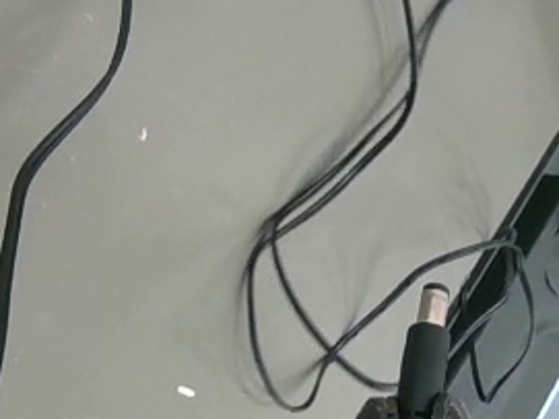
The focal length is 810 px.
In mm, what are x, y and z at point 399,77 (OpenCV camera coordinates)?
(47, -51, 319)

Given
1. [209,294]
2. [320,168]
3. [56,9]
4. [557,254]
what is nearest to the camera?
[56,9]

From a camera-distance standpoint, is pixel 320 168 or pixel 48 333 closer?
pixel 48 333

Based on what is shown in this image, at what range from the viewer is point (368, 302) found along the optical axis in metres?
0.341

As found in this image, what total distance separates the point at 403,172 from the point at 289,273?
7.1cm

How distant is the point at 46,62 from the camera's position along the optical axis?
21.9 cm

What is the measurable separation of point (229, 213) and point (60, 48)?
0.078 meters

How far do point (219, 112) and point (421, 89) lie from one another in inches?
4.14

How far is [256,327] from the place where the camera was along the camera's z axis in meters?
0.296

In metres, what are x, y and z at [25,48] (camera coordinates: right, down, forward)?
(-0.061, -0.038, 0.214)

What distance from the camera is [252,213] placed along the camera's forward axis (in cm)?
28.1

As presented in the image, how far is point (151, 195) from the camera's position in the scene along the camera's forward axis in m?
0.250

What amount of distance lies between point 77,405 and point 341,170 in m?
0.127

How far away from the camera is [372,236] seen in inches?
13.04

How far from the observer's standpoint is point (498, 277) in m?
0.422

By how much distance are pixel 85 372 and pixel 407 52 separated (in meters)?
0.169

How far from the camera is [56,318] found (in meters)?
0.237

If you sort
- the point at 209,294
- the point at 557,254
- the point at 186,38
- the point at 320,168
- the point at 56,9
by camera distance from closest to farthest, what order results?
the point at 56,9 → the point at 186,38 → the point at 209,294 → the point at 320,168 → the point at 557,254

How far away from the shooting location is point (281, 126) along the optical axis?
28.1 centimetres

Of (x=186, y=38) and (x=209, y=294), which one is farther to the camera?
(x=209, y=294)

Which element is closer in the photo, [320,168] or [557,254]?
[320,168]

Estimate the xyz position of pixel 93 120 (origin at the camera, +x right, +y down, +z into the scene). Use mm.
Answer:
(-49, -23, 231)

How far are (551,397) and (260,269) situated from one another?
299 mm
